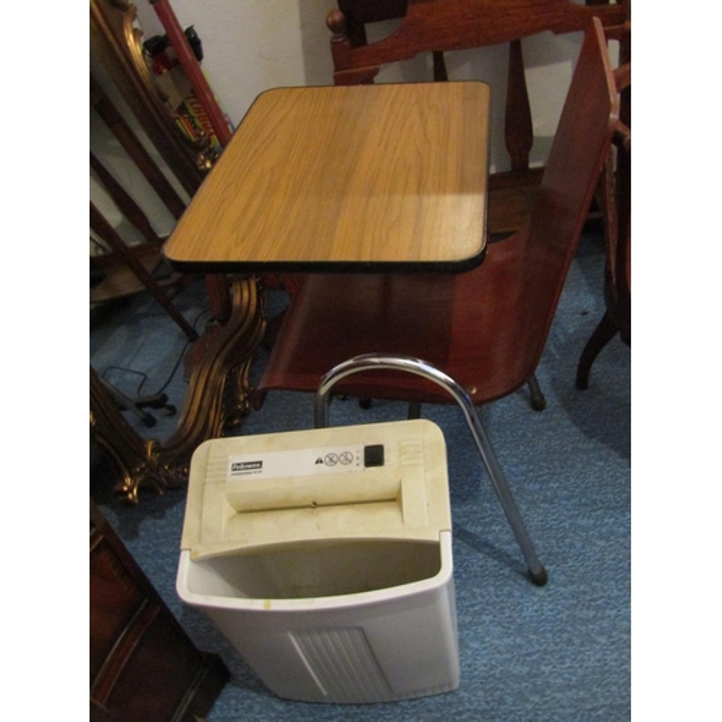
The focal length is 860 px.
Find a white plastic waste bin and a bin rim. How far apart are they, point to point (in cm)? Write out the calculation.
White plastic waste bin: pixel (328, 559), depth ≈ 112.8 cm
Bin rim: pixel (318, 599), depth ≈ 99.9 cm
Offset in the image plane ≈ 1.9 cm
Depth offset = 112.8 - 99.9 = 12.9 cm
Distance = sqrt(offset in the image plane^2 + depth offset^2) = sqrt(1.9^2 + 12.9^2) = 13.0 cm
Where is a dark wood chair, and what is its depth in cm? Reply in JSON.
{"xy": [461, 306], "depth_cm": 131.0}
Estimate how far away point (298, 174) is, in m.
1.187
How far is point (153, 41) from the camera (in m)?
1.665
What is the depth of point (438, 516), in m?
1.013
